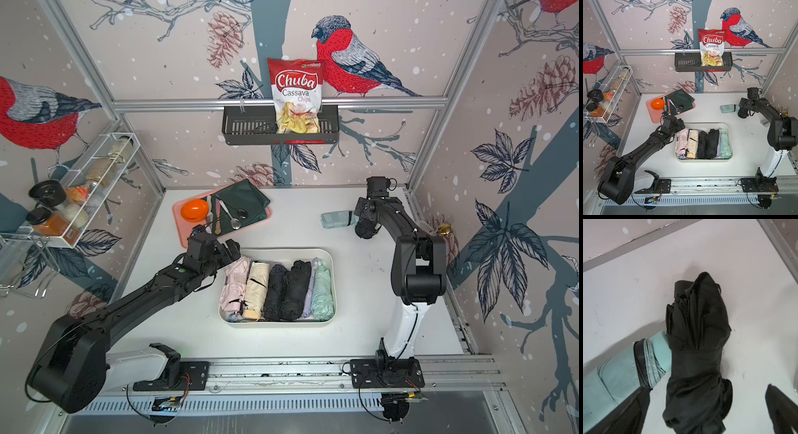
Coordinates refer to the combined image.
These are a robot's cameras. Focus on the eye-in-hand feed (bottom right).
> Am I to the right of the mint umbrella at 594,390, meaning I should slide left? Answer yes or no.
Yes
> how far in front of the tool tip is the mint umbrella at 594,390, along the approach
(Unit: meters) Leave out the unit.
0.043
